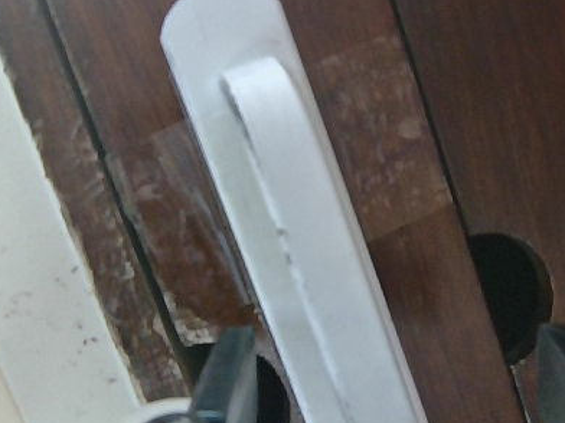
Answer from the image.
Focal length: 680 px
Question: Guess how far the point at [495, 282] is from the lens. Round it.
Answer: 0.18 m

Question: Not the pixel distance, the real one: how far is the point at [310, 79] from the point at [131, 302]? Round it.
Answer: 0.07 m

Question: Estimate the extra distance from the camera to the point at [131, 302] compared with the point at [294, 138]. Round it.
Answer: 0.03 m

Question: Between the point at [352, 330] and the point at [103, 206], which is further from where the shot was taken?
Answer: the point at [103, 206]

